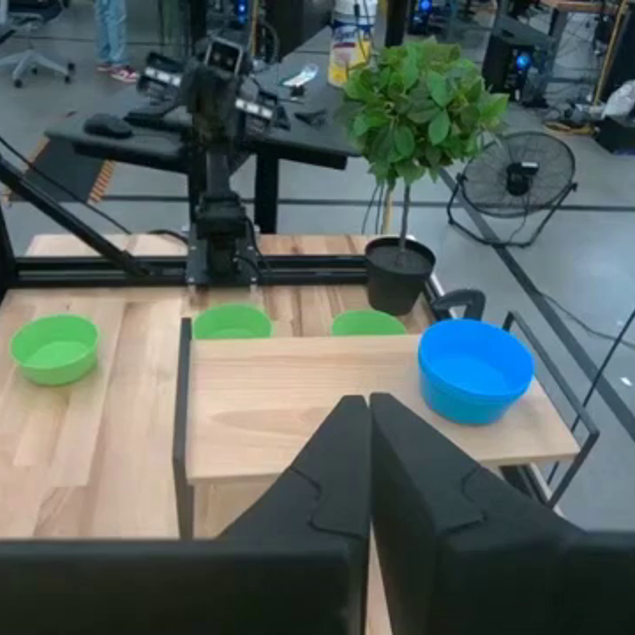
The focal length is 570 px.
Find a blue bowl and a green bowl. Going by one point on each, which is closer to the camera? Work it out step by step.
Blue bowl: at (473, 358), depth ≈ 64.6 cm
Green bowl: at (55, 343), depth ≈ 83.3 cm
Compare the depths: 64.6 < 83.3
Closer: blue bowl
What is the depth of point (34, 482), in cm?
66.5
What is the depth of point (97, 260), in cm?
101.0
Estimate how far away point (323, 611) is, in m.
0.036
